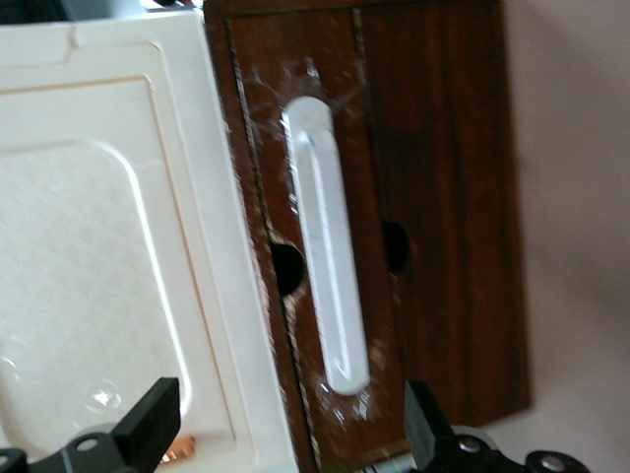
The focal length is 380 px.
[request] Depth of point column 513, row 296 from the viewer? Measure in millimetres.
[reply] approx. 306 millimetres
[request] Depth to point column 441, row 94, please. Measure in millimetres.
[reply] approx. 266 millimetres
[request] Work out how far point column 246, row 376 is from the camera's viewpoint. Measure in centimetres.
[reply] approx. 28.3 centimetres
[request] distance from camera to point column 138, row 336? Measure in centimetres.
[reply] approx. 26.2 centimetres
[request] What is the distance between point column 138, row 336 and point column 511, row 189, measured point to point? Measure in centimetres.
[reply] approx. 29.2 centimetres
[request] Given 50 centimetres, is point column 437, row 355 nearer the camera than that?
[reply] yes
